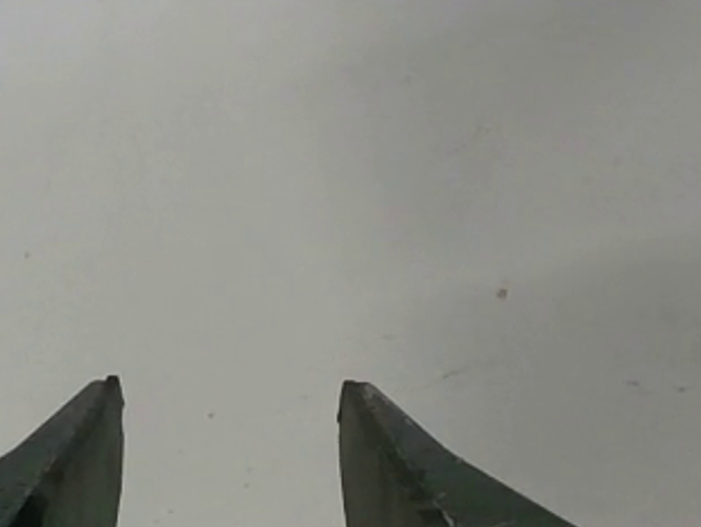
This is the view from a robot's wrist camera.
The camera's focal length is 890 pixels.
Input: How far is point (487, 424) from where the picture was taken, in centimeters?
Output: 33.4 cm
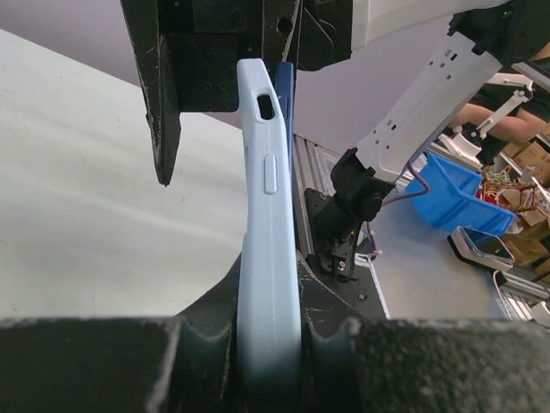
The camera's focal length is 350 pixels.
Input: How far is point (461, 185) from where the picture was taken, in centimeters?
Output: 93.7 cm
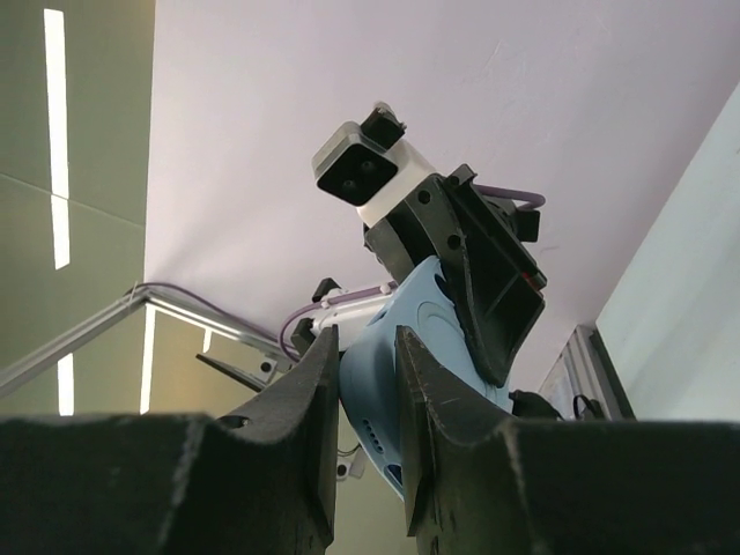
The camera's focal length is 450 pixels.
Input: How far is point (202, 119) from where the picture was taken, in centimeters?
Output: 85.3 cm
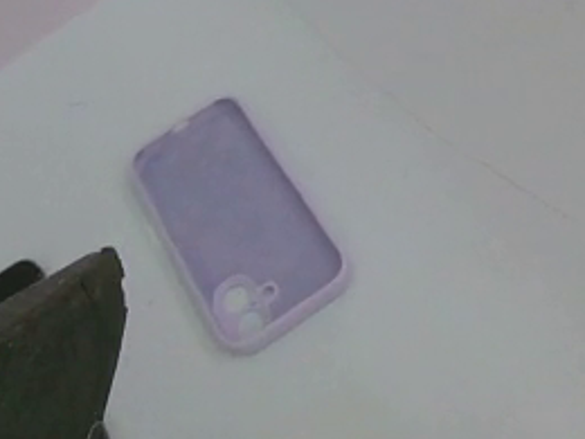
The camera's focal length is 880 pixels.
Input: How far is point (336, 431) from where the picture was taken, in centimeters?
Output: 40.5 cm
